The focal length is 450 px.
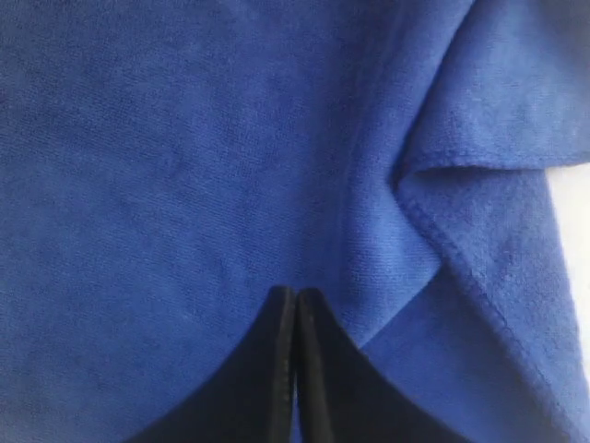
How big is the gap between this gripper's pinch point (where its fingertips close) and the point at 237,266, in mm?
51

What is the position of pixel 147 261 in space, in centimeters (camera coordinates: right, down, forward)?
(-5.2, 2.1, 16.3)

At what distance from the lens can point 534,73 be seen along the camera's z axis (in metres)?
0.174

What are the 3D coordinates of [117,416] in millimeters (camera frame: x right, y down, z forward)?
(-63, 76, 164)

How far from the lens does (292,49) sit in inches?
6.53

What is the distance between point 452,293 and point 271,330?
0.370 ft

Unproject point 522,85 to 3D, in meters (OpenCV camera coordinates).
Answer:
(0.086, -0.044, 0.172)

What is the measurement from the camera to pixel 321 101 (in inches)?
6.64

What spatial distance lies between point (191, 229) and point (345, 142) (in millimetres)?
65

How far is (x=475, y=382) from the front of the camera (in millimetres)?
184

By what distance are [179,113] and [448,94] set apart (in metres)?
0.095

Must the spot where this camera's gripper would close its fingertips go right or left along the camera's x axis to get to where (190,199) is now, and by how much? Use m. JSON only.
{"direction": "left", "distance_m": 0.037}

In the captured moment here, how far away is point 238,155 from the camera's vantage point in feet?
0.540

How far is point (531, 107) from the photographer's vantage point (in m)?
0.174

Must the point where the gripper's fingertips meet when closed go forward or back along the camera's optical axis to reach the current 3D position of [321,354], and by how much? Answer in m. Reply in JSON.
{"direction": "back", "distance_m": 0.036}

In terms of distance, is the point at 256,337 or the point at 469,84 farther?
the point at 469,84

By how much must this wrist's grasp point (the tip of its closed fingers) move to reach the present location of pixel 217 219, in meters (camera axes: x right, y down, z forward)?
(-0.027, -0.026, 0.044)

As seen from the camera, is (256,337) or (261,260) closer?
(256,337)

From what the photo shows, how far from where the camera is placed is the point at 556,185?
193mm

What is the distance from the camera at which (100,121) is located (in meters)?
0.160

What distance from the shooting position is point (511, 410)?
0.607ft

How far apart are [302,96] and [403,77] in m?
0.036

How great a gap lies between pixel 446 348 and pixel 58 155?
163 millimetres

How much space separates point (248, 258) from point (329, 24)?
9.1cm
